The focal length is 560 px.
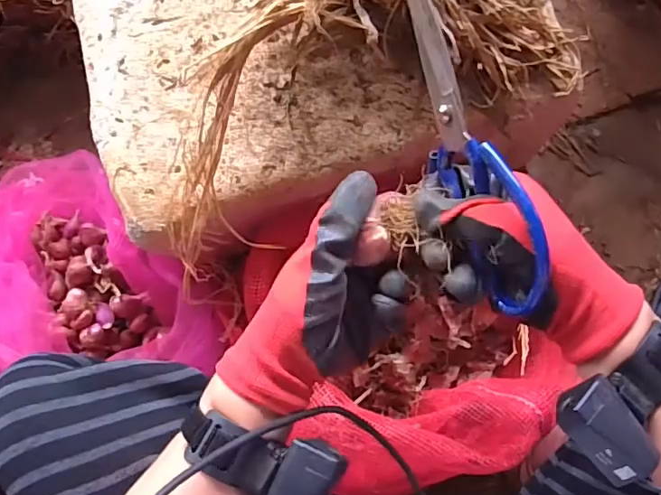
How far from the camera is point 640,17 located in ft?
2.576

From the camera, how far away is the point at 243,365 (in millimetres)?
318

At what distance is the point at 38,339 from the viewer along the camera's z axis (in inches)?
24.68

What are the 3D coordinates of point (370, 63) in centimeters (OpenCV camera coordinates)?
(3.6, -16.0, 46.5)

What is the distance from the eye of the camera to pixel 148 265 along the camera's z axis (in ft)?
2.027

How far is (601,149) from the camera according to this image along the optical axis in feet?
2.476

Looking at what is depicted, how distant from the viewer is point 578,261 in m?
0.288

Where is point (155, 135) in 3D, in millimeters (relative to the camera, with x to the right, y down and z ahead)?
(-160, -104, 485)

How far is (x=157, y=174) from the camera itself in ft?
1.574

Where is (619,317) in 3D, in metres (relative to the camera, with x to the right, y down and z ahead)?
(0.164, 0.039, 0.282)

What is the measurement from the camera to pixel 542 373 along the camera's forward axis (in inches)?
18.54

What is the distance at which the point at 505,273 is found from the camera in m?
0.316
